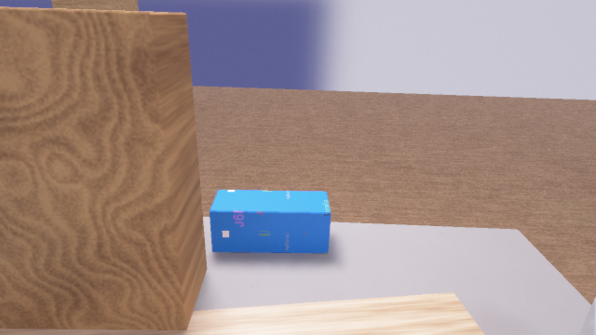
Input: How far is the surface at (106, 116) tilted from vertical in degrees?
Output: 0 degrees.
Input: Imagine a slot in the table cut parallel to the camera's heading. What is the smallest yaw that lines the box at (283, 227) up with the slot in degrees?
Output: 88 degrees.
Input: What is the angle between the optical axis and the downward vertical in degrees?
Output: 67 degrees.
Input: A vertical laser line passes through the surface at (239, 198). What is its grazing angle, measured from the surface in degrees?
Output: 90 degrees.
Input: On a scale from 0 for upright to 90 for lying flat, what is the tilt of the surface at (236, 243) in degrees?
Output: 0 degrees.
